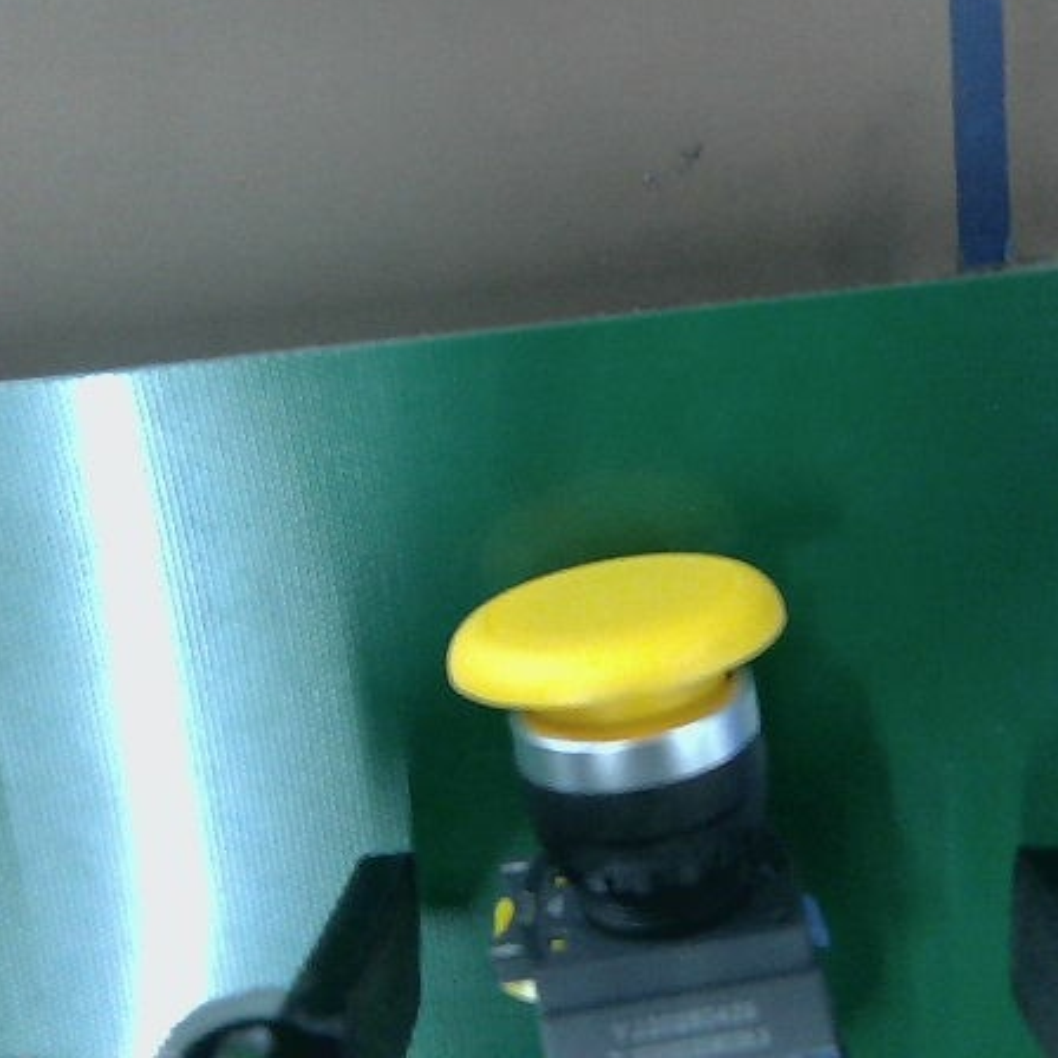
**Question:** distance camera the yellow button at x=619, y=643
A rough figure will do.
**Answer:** roughly 13 cm

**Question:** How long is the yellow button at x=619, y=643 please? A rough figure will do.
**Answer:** roughly 4 cm

